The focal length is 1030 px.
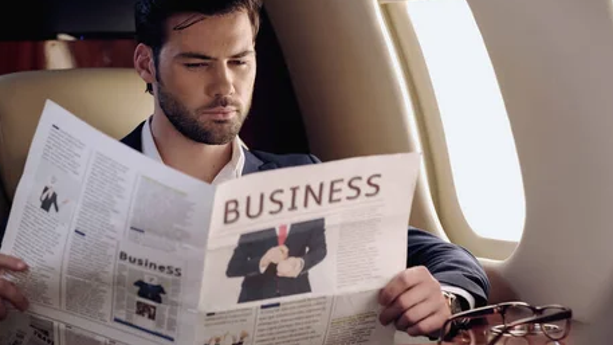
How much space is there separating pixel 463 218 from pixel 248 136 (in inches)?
27.0

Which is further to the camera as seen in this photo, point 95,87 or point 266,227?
point 95,87

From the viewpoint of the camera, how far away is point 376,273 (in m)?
1.49

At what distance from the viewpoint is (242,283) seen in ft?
4.56

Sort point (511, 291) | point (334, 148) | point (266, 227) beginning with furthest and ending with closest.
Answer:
point (334, 148) > point (511, 291) > point (266, 227)

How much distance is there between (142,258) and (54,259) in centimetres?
17

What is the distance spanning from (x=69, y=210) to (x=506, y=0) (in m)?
1.11

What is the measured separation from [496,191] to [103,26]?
1.09 metres

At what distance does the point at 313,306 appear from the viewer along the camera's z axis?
145 cm

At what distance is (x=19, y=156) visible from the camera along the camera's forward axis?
201cm

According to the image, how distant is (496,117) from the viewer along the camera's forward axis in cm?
263

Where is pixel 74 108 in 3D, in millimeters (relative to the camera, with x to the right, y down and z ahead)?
(-462, -128, 2057)

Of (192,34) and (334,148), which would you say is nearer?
(192,34)

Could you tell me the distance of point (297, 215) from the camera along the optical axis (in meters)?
1.37

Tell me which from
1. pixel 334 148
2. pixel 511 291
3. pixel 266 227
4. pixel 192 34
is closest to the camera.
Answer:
pixel 266 227

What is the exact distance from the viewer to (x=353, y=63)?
2.73 metres

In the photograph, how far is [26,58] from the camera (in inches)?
100

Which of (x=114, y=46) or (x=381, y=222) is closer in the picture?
(x=381, y=222)

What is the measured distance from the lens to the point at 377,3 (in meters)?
2.58

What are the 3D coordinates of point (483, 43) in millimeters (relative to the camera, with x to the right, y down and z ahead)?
(424, -308, 2460)

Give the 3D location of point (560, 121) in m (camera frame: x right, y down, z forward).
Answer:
(0.54, -0.11, 2.20)

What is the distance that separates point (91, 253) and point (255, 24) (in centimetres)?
79

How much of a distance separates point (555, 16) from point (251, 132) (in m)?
1.13
